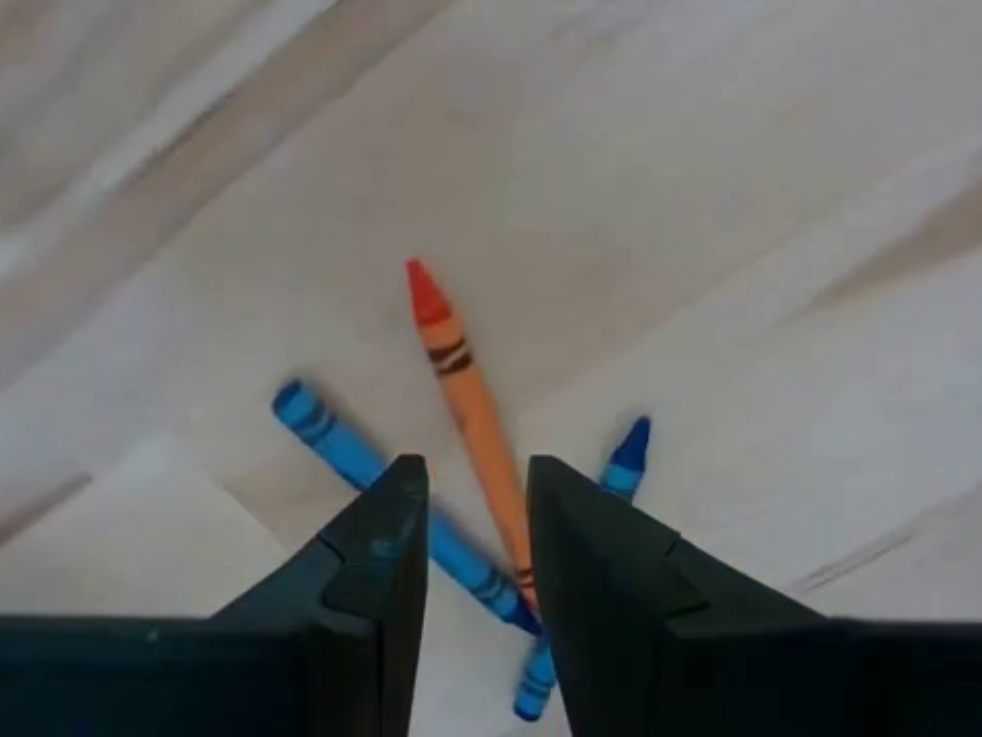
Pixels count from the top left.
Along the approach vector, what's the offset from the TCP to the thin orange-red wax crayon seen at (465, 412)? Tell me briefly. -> Estimated 4.0 centimeters.
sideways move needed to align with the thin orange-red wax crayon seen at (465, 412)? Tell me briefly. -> Probably 0.1 centimeters left.
